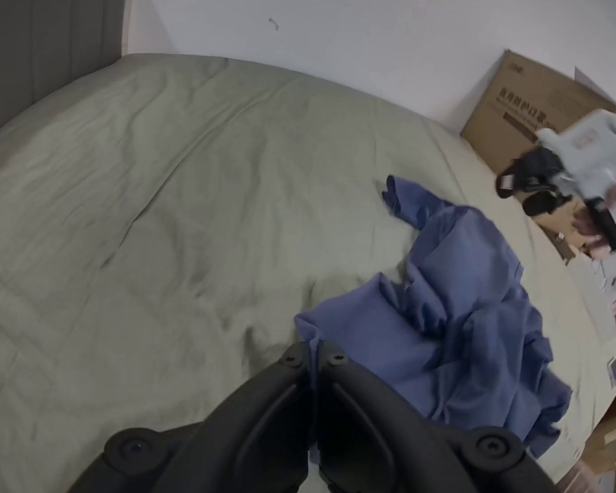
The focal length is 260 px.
What's the depth of the surface at [154, 140] in this frame? Round it.
Approximately 0.31 meters.
Does the surface at [457, 187] appear deeper in the image than the surface at [466, 101]?
No.
Can you tell me whether the surface at [204, 206] or the surface at [121, 403] is closer to the camera?
The surface at [121, 403].
Which object has the greater depth, the surface at [445, 80] or the surface at [275, 198]?
The surface at [445, 80].
Report the point-to-point distance between the surface at [121, 403] and the surface at [275, 198]. Round it.
Approximately 0.26 meters.
how far away is the surface at [445, 80] from the surface at [457, 187]
Round it.
Approximately 0.69 meters.
what is distance between the surface at [154, 140] and the surface at [466, 101]
Round it.
Approximately 1.20 meters.
